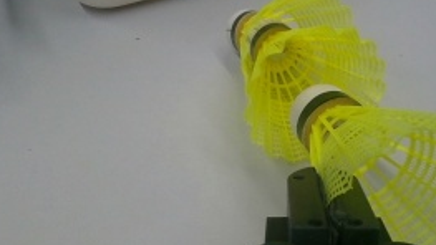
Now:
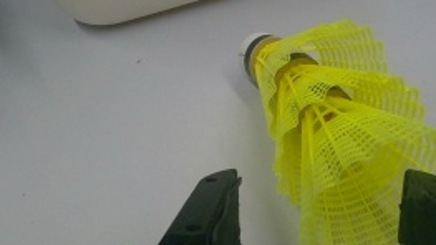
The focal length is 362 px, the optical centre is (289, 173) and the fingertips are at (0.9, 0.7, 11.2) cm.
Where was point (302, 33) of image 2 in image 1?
[275, 3]
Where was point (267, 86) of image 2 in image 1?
[248, 55]
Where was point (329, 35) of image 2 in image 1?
[301, 4]
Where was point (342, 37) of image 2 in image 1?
[313, 5]
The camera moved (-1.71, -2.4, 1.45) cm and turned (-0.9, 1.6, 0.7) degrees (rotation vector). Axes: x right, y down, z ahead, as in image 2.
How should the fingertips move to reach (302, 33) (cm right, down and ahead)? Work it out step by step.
Same point in image 1: (275, 3)
Lens distortion: small
Corrected for the turn = (275, 3) rotated by (0.9, -1.6, -0.7) degrees = (263, -4)
Disparity in x = 263 − 302 = -39 px
Pixels from centre = 263 − 289 = -26 px
Depth = (focal length × move right − pixels from centre × move ahead) / disparity = (362 × (-1.71) − (-26) × 1.45) / (-39) = (-619.02 − (-37.7)) / (-39) = -581.32 / (-39) = 14.9 cm
Right of the camera = (x − centre x) × depth / focal length = (302 − 289) × 14.9 / 362 = 0.5 cm
Down from the camera = (y − centre y) × depth / focal length = (33 − 173) × 14.9 / 362 = -5.8 cm
From the fingertips = (right, down, depth) − fingertips = (0.5, -5.8, 14.9) − (0.9, 0.7, 11.2) = (-0.4, -6.5, 3.7) cm
Between the fingers? no
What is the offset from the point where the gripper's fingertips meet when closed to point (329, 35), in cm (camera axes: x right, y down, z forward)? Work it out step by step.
Same point in image 1: (301, 4)
Lens distortion: small
Corrected for the turn = (301, 4) rotated by (0.9, -1.6, -0.7) degrees = (289, -3)
Disparity in x = 289 − 329 = -40 px
Pixels from centre = 289 − 289 = 0 px
Depth = (focal length × move right − pixels from centre × move ahead) / disparity = (362 × (-1.71) − 0 × 1.45) / (-40) = (-619.02 − 0) / (-40) = -619.02 / (-40) = 15.5 cm
Right of the camera = (x − centre x) × depth / focal length = (329 − 289) × 15.5 / 362 = 1.7 cm
Down from the camera = (y − centre y) × depth / focal length = (35 − 173) × 15.5 / 362 = -5.9 cm
From the fingertips = (right, down, depth) − fingertips = (1.7, -5.9, 15.5) − (0.9, 0.7, 11.2) = (0.8, -6.6, 4.3) cm
Between the fingers? no
